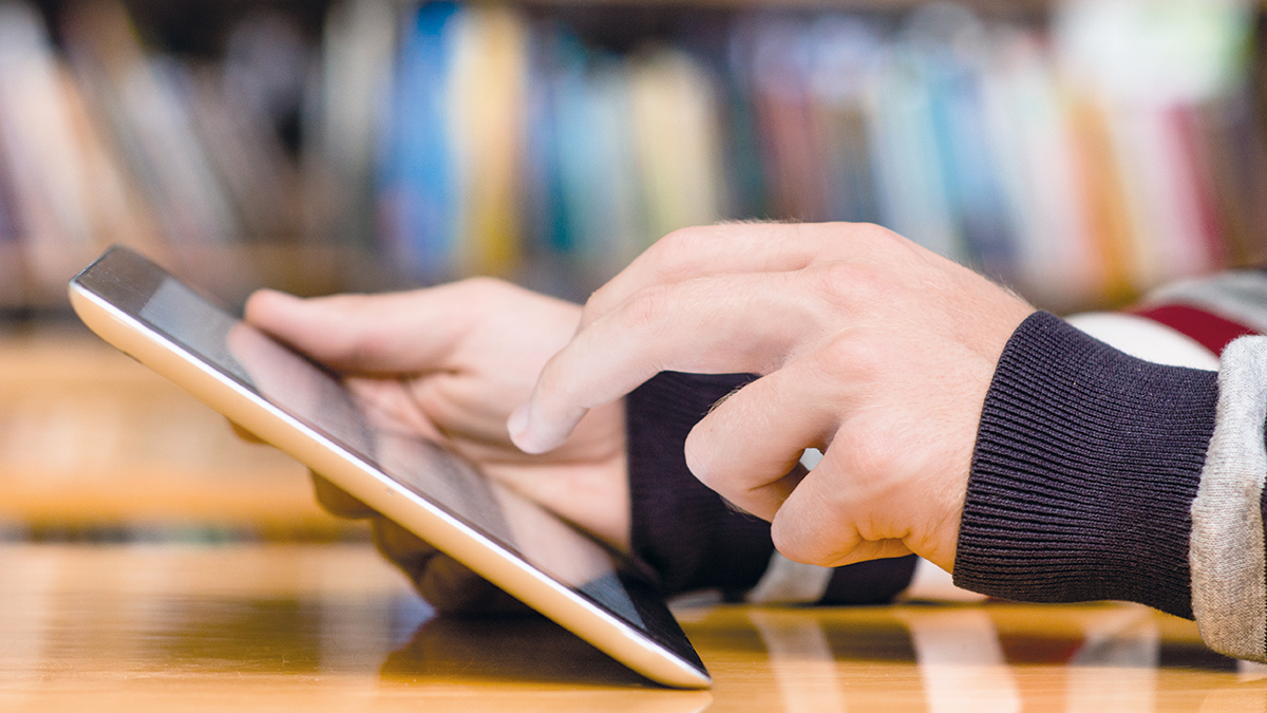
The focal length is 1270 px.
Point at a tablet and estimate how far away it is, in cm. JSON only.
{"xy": [384, 466], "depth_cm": 38.1}
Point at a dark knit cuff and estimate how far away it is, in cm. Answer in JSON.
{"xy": [1083, 472], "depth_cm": 41.2}
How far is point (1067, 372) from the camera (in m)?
0.42
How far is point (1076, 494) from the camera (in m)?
0.41
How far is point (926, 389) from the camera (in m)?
0.41
